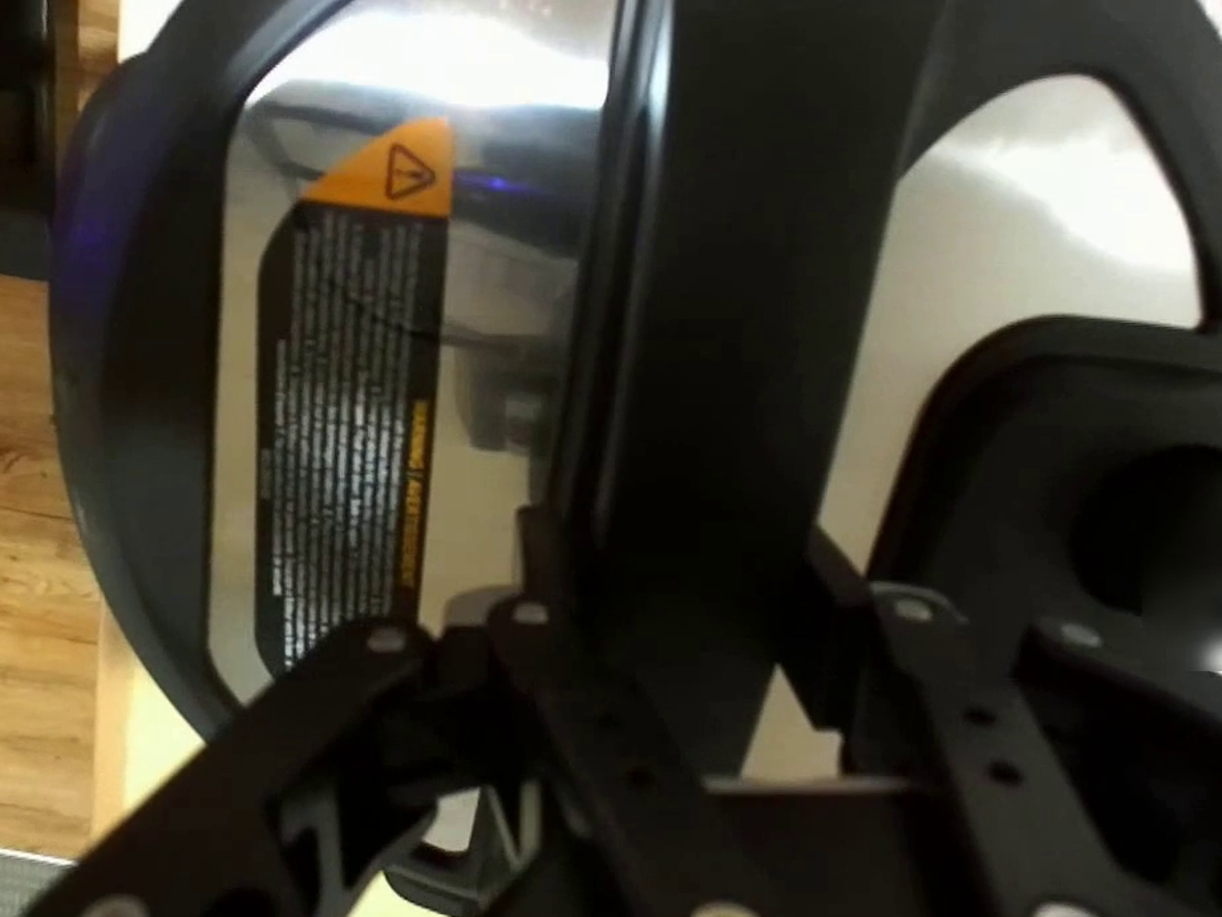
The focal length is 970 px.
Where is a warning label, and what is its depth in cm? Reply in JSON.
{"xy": [355, 257], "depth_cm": 17.5}
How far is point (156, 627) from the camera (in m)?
0.222
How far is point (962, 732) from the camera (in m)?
0.095
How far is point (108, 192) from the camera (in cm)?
18.3
